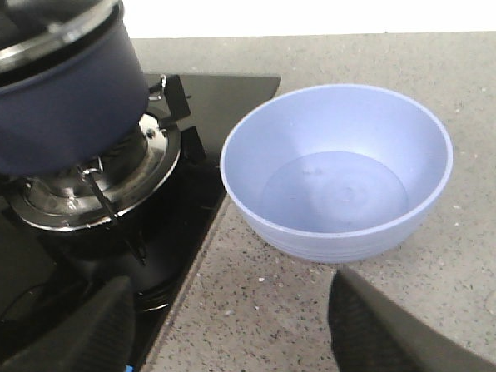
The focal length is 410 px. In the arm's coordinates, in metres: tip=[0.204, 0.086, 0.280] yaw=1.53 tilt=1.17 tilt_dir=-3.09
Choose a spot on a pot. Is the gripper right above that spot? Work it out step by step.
Pot: pixel (45, 116)
Going straight down, the gripper lands: below the picture
Offset right in the picture ≈ -0.134 m
Offset up in the picture ≈ 0.181 m
Picture right, in the arm's axes = (cos(yaw), sin(yaw)) = (cos(1.53), sin(1.53)) = (0.041, 0.999)
Picture up, in the arm's axes = (-sin(yaw), cos(yaw)) = (-0.999, 0.041)
Move = offset right × picture right + offset up × picture up = -0.134 × (0.041, 0.999) + 0.181 × (-0.999, 0.041) = (-0.186, -0.126) m
Goal = tip + move = (0.204, 0.086) + (-0.186, -0.126) = (0.018, -0.040) m
Length of the move = √((-0.186)² + (-0.126)²) = 0.225 m
Lined up (within 0.02 m)? 0.225 ≥ 0.02, so no
